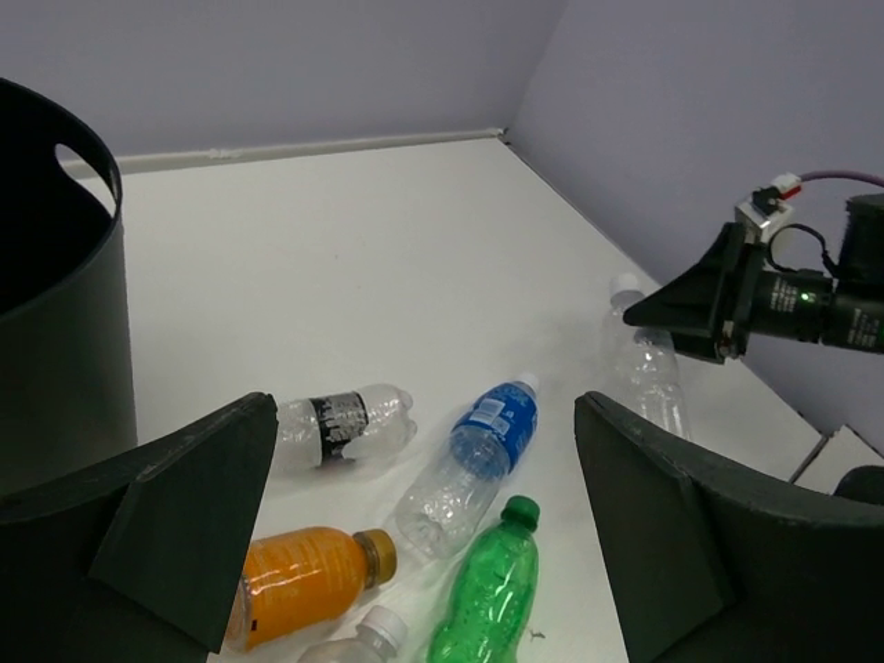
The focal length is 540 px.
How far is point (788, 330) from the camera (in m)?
0.440
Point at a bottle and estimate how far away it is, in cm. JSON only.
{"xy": [484, 625], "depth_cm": 36.6}
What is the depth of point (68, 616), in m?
0.069
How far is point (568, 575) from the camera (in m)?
0.463
